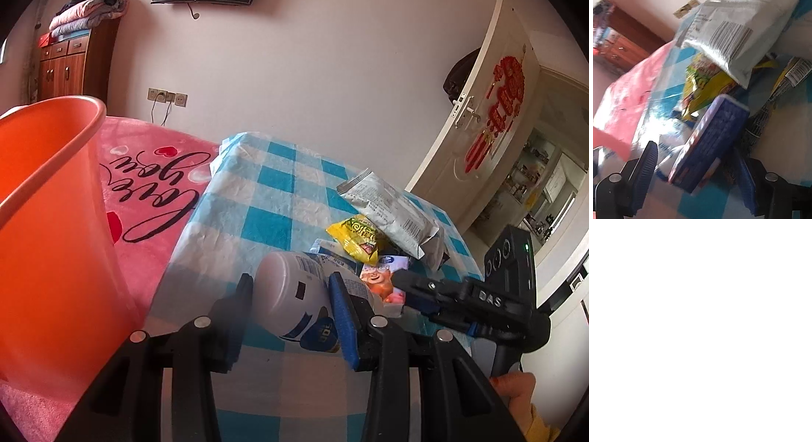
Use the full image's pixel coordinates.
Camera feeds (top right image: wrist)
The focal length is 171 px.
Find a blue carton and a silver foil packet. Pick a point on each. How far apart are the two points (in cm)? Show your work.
Blue carton: pixel (710, 143), depth ≈ 11.3 cm
Silver foil packet: pixel (737, 35), depth ≈ 12.2 cm
Offset in the image plane ≈ 8.3 cm
Depth offset = 12.2 - 11.3 = 0.9 cm
Total distance = sqrt(offset in the image plane^2 + depth offset^2) = sqrt(8.3^2 + 0.9^2) = 8.3 cm
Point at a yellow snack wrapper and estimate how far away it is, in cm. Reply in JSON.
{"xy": [708, 82], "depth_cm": 16.3}
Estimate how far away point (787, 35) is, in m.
0.109
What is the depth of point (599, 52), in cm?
221.1
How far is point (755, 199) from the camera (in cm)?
6.7
